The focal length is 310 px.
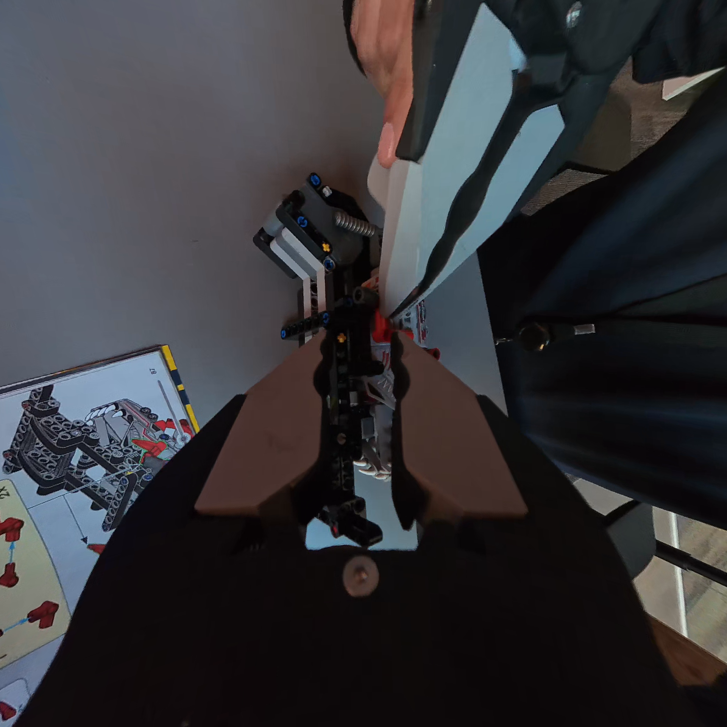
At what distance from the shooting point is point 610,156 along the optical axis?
1.260 ft

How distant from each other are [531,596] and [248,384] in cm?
18.1

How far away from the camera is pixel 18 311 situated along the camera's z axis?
153mm

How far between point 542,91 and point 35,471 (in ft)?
0.948

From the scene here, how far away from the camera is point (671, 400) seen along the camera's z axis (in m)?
0.227

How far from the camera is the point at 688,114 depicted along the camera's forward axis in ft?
0.693

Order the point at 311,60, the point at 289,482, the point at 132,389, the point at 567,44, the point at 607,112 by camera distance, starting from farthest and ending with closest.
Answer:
1. the point at 607,112
2. the point at 311,60
3. the point at 132,389
4. the point at 567,44
5. the point at 289,482

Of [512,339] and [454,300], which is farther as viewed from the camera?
[512,339]

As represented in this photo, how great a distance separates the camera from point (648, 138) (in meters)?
1.373

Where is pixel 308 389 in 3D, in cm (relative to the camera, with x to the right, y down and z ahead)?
(-1.7, 0.8, 9.6)

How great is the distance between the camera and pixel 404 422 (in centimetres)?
8.5

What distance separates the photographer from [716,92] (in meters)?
0.195

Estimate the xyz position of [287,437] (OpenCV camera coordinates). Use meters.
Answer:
(-0.020, 0.019, 0.080)

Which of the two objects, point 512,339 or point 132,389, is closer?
point 132,389

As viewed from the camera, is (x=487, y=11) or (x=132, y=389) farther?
(x=132, y=389)

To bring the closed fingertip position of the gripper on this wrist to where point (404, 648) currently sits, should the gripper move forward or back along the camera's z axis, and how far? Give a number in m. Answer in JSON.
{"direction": "back", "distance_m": 0.110}

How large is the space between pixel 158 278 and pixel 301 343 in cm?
8.9

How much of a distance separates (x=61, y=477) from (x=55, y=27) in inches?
9.04

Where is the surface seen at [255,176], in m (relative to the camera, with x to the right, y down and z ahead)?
(-0.068, -0.118, 0.192)

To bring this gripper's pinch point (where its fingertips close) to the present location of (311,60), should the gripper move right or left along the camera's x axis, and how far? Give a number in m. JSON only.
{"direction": "left", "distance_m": 0.034}

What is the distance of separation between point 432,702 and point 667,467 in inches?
12.32

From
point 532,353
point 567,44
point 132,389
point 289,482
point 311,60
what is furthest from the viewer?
point 532,353

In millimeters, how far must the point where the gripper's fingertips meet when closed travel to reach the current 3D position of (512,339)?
222

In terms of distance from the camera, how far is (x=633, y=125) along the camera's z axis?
133.4 centimetres

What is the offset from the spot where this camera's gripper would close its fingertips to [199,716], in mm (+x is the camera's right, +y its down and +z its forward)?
(-20, 58, -115)

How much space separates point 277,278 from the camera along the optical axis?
0.200 meters

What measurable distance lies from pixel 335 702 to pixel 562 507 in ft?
0.176
